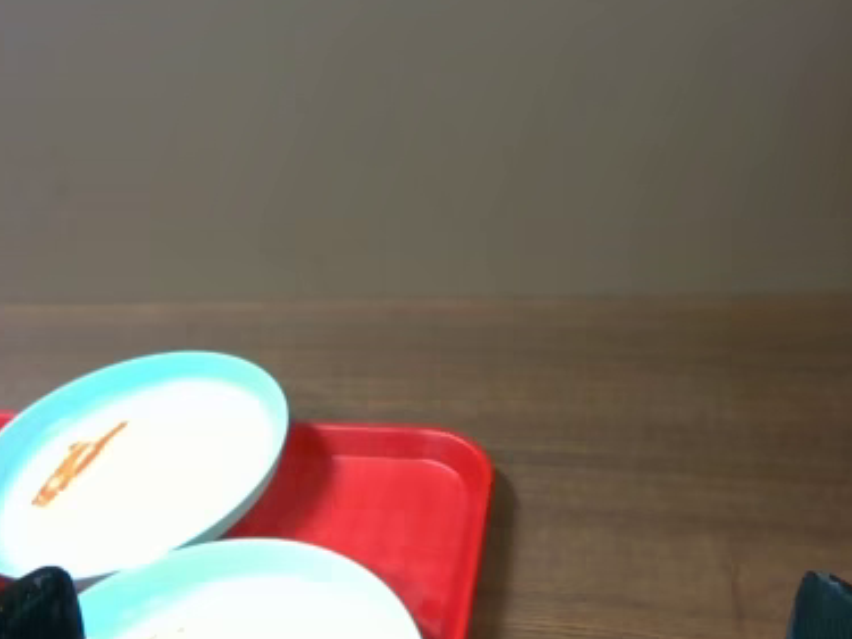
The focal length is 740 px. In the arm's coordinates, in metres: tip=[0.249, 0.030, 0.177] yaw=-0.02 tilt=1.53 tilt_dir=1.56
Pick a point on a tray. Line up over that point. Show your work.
Tray: at (446, 492)
Spot straight below the gripper: below the image
Offset right in the image ~ -0.011 m
Offset up in the image ~ 0.253 m
Image right, in the arm's axes = (cos(yaw), sin(yaw)) = (cos(-0.02), sin(-0.02)) = (1.000, -0.020)
Image up, in the arm's axes = (-sin(yaw), cos(yaw)) = (0.020, 1.000)
Move = offset right * image right + offset up * image up = -0.011 * (1.000, -0.020) + 0.253 * (0.020, 1.000) = (-0.006, 0.253) m
New position = tip + move = (0.249, 0.030) + (-0.006, 0.253) = (0.243, 0.283) m
Distance to move = sqrt((-0.006)**2 + 0.253**2) = 0.253 m
Lined up to begin with (within 0.02 m)? 0.253 >= 0.02, so no
